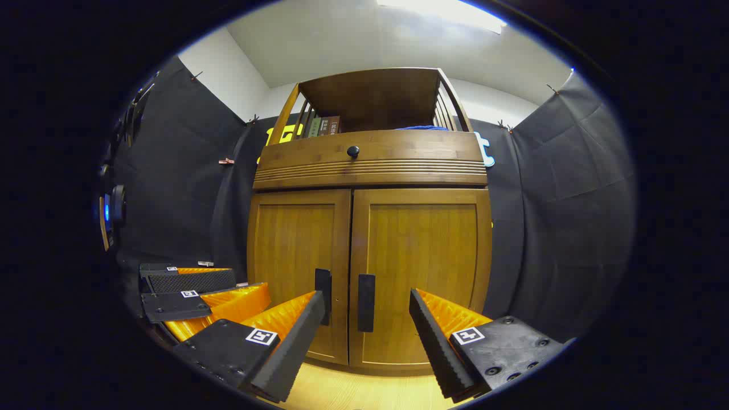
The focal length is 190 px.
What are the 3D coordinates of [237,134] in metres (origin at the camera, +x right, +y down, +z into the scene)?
(-0.887, -0.590, 0.929)

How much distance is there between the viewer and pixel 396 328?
29.6cm

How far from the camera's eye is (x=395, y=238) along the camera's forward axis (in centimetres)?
33.3

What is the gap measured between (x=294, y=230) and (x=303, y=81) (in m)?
0.71

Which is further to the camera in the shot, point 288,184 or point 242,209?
point 242,209

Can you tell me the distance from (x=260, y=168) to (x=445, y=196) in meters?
0.46

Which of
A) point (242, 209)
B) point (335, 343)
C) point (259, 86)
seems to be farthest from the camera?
point (259, 86)

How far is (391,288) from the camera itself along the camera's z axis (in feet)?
1.03

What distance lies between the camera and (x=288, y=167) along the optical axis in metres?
0.41

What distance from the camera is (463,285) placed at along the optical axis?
286 millimetres

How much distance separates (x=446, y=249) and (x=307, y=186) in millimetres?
324

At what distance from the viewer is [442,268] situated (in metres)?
0.30

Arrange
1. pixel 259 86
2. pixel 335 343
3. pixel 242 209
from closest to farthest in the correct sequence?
pixel 335 343 < pixel 242 209 < pixel 259 86

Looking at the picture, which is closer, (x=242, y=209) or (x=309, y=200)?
(x=309, y=200)

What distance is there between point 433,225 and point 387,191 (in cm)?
11.5

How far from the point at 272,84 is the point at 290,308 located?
8.796 ft

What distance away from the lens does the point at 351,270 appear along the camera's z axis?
1.101ft

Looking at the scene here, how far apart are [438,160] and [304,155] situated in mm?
306

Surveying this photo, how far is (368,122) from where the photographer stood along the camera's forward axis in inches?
33.26

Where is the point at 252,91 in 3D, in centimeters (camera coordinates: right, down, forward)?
(-128.9, -151.9, 134.2)

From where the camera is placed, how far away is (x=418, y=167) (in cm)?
35.1

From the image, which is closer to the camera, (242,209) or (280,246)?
(280,246)

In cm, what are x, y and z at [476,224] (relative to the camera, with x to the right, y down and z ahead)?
(21.3, 3.2, 30.4)
